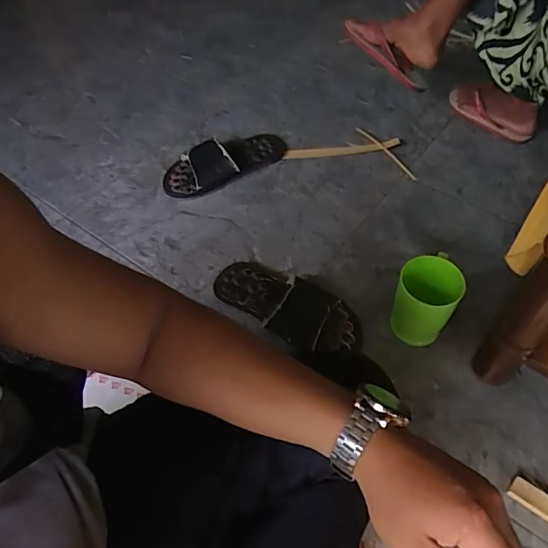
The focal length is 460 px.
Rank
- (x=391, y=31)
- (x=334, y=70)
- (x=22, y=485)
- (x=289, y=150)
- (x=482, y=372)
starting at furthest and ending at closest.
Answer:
1. (x=334, y=70)
2. (x=289, y=150)
3. (x=391, y=31)
4. (x=482, y=372)
5. (x=22, y=485)

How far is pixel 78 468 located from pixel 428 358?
0.526 meters

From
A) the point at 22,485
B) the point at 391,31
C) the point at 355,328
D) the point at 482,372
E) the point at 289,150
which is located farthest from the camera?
the point at 289,150

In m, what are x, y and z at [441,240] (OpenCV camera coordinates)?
(0.319, -0.064, 0.876)

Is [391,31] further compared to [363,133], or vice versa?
[363,133]

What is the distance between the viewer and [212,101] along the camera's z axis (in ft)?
3.881

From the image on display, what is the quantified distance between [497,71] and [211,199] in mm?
660

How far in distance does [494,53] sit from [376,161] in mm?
313

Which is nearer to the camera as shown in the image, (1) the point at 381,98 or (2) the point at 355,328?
(2) the point at 355,328

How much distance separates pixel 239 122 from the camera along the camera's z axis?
3.705 ft

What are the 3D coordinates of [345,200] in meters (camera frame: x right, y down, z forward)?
(0.149, -0.154, 0.958)

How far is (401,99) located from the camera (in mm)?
1141

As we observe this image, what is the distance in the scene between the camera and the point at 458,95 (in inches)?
43.59

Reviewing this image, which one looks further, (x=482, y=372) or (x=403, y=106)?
(x=403, y=106)

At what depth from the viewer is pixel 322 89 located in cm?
120.6

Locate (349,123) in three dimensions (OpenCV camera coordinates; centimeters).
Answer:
(18.6, -37.2, 113.3)

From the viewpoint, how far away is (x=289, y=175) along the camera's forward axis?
100.5 centimetres

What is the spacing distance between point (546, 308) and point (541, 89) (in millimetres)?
632

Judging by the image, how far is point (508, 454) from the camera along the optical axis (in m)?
0.631

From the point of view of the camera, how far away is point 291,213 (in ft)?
3.057

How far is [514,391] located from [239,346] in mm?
498

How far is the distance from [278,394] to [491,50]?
90.6cm

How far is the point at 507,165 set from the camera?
0.997 metres
